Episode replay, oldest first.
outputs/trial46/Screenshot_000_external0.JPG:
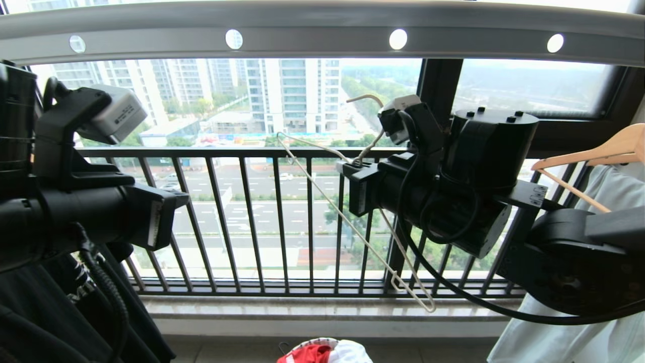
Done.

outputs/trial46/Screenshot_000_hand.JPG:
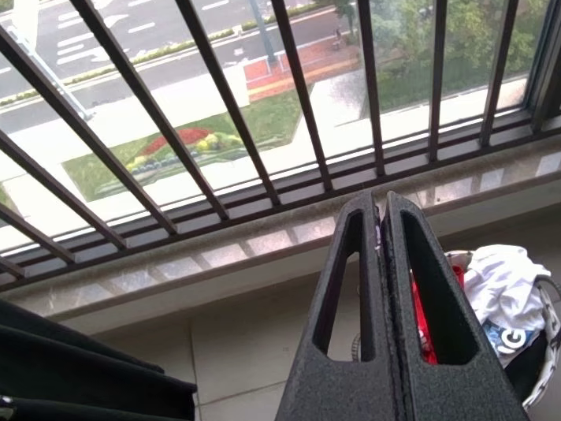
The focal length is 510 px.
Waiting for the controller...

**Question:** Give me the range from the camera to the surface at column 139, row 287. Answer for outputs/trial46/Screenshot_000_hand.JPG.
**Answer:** 1.37 m

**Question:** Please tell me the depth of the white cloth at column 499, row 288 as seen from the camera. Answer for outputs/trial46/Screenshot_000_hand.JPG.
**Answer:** 1.05 m

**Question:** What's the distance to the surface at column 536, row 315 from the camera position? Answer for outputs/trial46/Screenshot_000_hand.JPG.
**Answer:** 0.99 m

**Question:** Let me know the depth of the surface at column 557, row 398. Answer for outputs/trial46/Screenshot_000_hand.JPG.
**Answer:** 1.24 m

